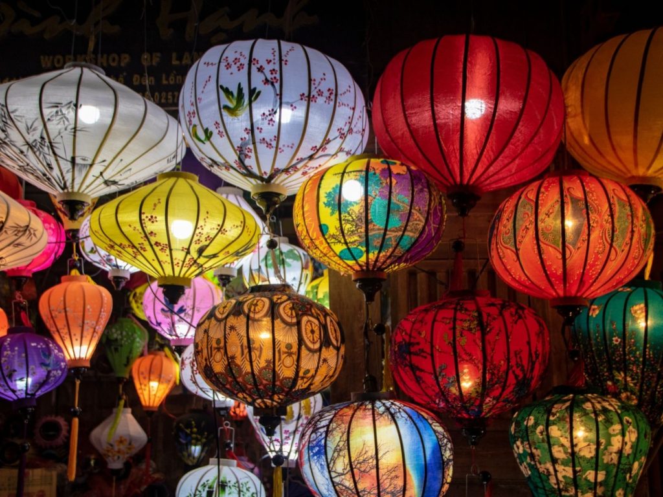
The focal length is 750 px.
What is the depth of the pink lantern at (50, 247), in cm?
375.2
